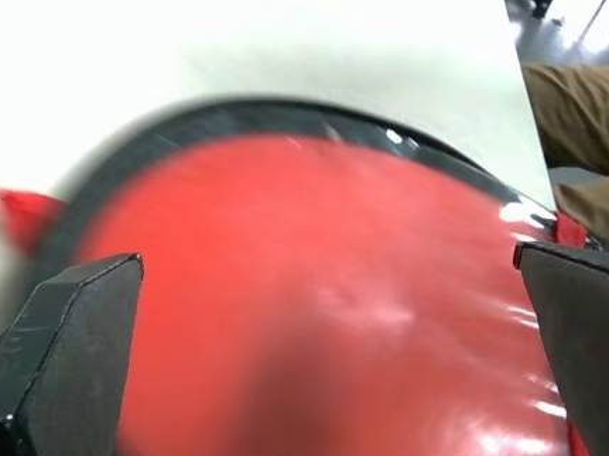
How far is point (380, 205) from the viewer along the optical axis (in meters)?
0.218

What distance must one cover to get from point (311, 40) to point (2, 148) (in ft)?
0.603

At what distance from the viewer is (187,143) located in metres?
0.206

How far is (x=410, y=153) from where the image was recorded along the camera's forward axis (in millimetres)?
245

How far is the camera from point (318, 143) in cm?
23.2

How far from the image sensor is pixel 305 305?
0.563 feet

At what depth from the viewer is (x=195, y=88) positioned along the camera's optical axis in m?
0.253

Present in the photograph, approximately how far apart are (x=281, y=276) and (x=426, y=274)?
53 mm

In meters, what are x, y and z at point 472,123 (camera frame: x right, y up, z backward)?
(0.089, 0.055, -0.297)

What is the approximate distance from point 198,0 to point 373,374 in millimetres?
249

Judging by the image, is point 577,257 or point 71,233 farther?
point 71,233

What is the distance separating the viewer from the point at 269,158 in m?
0.215

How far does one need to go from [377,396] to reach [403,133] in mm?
132

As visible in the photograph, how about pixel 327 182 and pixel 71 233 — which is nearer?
pixel 71 233

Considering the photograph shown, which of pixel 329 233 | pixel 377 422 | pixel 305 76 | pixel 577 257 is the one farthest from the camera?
pixel 305 76

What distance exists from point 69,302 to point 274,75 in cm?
22.3

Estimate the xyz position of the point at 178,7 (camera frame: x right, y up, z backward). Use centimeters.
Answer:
(-7.1, 12.5, -30.7)

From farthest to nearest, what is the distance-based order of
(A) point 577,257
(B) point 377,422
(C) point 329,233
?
(C) point 329,233 > (B) point 377,422 > (A) point 577,257

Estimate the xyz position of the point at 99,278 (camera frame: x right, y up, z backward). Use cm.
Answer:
(-3.1, -0.8, -8.4)

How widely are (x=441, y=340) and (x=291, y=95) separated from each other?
144 mm

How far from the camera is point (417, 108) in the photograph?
0.294 meters

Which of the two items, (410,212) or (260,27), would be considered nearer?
(410,212)

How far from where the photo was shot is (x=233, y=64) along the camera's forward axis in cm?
27.6
